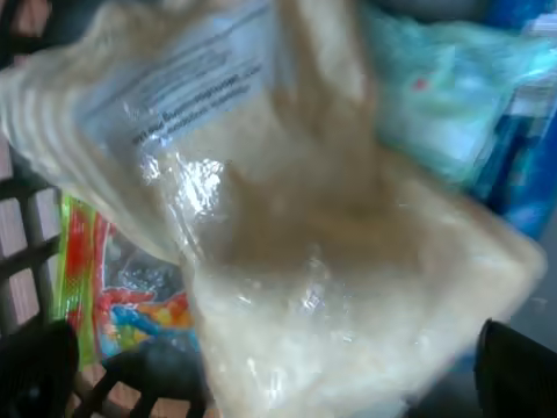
- Looking at this photo, what's the depth of the colourful packet @ <124, 308> (inches)?
= 8.2
- How far away from the viewer does point <276, 289> sit (inches)?
= 6.1
- the depth at point <396, 70> (inches)?
= 7.0
